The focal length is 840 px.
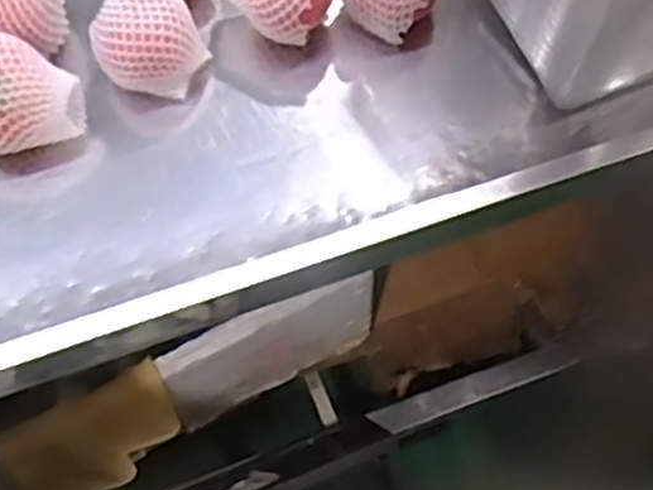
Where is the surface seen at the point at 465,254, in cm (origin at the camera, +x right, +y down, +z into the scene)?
(19.6, 1.4, 118.5)

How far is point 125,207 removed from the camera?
2.138ft

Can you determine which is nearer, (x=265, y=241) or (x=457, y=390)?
(x=265, y=241)

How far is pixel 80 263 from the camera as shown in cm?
62.6

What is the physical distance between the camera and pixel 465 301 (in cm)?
121.4

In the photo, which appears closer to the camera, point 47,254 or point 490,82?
point 47,254

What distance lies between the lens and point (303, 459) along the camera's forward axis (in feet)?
3.402

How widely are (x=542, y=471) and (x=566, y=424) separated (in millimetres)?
86

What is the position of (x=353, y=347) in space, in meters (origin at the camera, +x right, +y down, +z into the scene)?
(0.037, 0.145, 1.177)

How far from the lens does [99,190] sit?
0.660 m

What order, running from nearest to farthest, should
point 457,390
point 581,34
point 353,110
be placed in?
point 581,34, point 353,110, point 457,390

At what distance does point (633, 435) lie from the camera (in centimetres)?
132.2

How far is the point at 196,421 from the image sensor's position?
1.108 m

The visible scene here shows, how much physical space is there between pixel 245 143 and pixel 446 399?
0.601 meters

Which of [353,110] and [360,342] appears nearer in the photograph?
[353,110]

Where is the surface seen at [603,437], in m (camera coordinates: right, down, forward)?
(0.440, 0.307, 1.322)

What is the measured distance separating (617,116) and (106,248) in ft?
1.394

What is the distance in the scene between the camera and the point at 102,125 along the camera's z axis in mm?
731

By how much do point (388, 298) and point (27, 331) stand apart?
66.4cm

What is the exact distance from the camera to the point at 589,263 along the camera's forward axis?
123.4 cm

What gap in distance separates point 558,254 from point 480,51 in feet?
1.761

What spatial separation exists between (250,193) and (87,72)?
0.209 metres

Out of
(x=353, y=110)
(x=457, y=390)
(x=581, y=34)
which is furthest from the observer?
(x=457, y=390)
